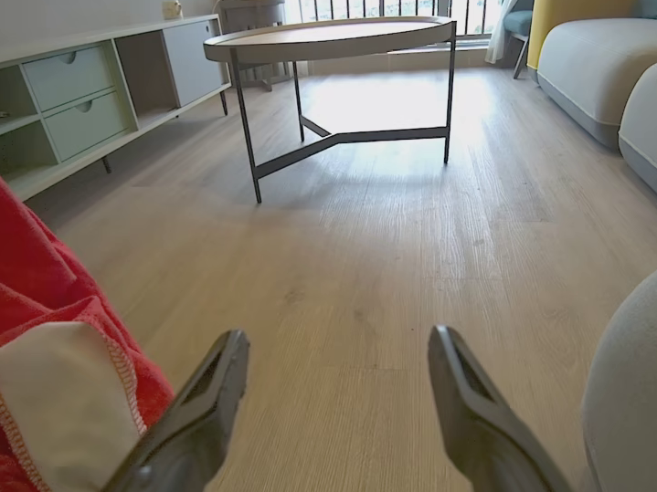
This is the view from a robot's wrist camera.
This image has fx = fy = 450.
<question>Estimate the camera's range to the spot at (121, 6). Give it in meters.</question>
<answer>Roughly 2.223 m from the viewpoint.</answer>
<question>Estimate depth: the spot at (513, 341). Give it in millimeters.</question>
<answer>Approximately 814 mm.</answer>
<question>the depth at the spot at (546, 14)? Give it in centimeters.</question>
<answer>231.9 cm.</answer>
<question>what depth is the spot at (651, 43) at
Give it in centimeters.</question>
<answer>143.8 cm from the camera.</answer>
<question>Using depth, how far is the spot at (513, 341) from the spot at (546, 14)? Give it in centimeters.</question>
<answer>Looks like 216.8 cm.</answer>
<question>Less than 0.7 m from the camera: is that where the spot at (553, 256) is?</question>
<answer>Nope</answer>
